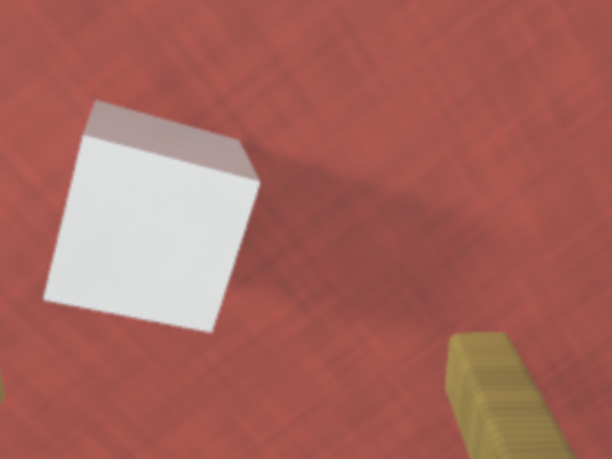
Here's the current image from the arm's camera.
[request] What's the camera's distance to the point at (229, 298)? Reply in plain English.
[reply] Depth: 0.200 m.
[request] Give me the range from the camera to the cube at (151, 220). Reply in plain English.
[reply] 0.149 m or so.
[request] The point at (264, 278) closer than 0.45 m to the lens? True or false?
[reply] True
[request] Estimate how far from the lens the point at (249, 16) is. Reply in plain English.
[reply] Close to 0.174 m.
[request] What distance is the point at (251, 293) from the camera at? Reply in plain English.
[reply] I'd estimate 0.201 m.
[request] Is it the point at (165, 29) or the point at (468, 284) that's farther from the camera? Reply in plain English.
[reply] The point at (468, 284), it's more distant.
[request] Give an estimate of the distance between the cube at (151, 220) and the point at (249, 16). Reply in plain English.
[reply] It's about 0.060 m.
